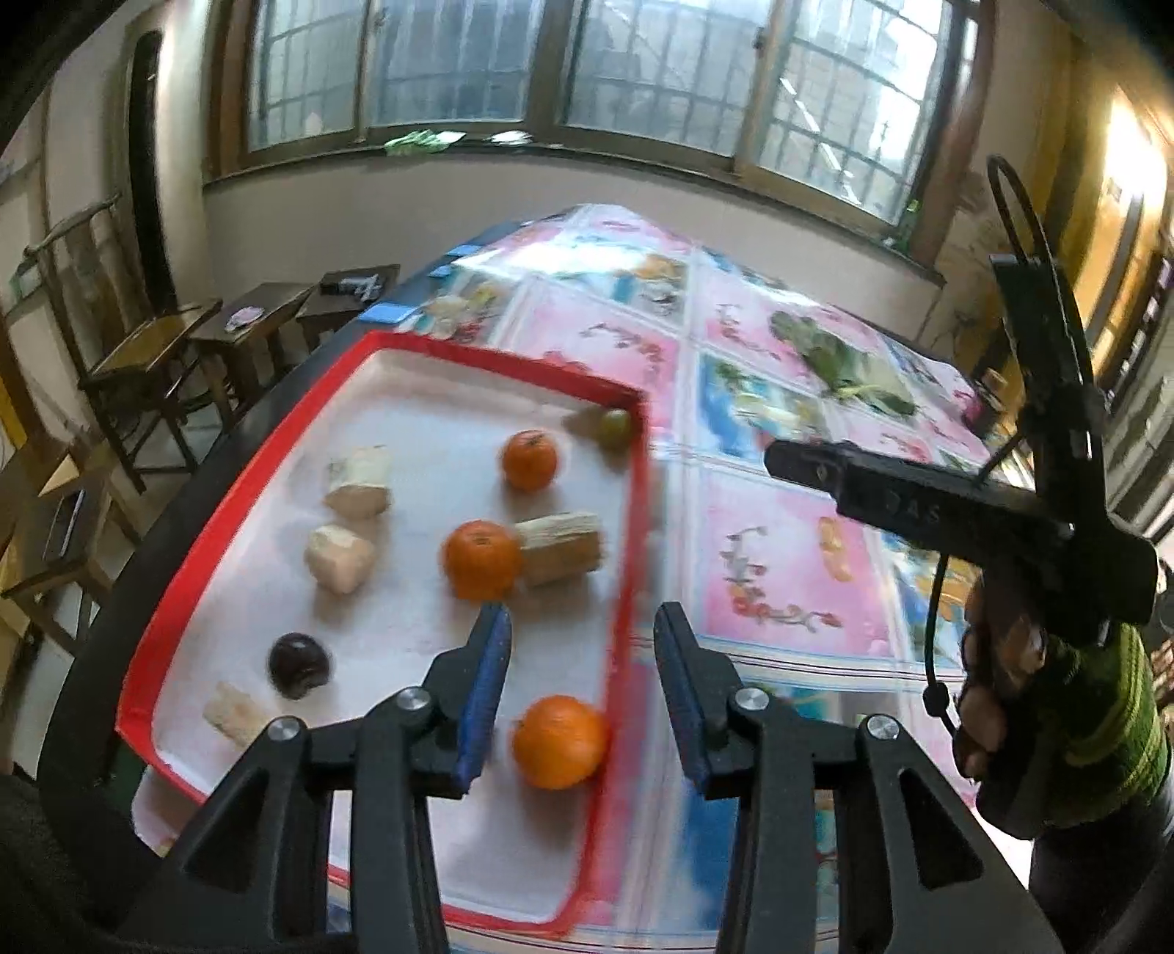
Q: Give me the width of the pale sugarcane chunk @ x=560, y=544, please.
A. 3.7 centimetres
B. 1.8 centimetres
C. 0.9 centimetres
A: A
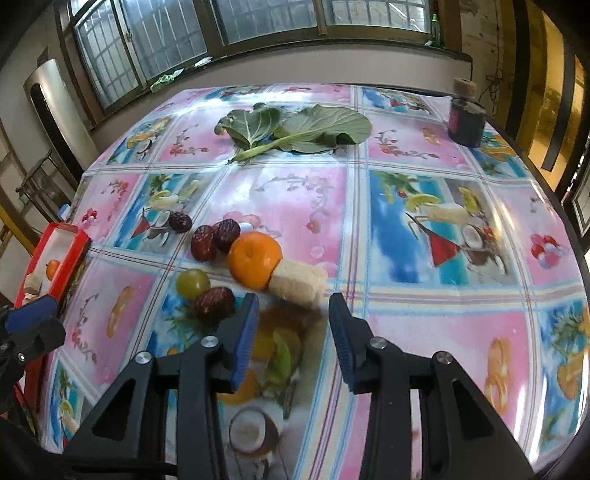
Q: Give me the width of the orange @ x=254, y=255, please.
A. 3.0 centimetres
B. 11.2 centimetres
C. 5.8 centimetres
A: A
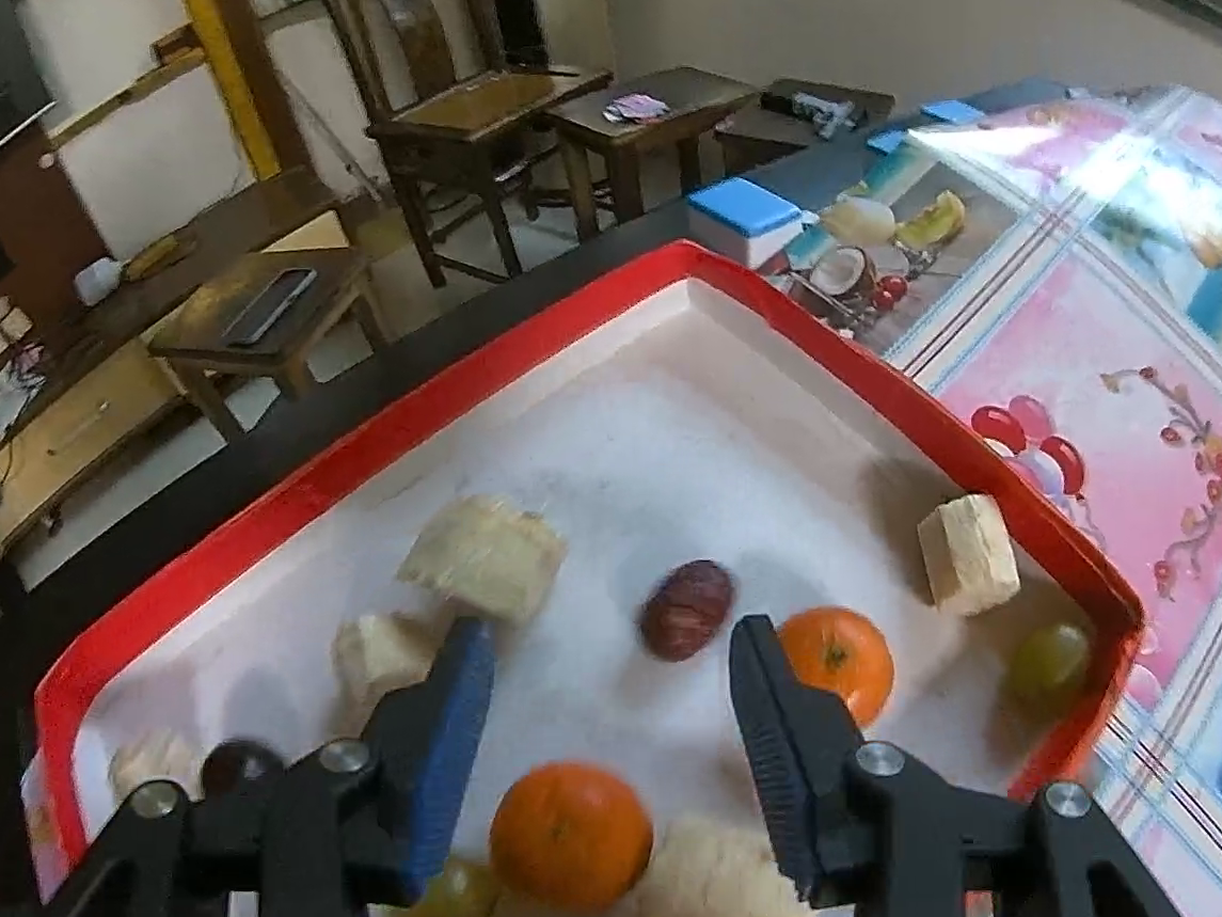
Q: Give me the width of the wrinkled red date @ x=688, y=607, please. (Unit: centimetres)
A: 2.0 centimetres
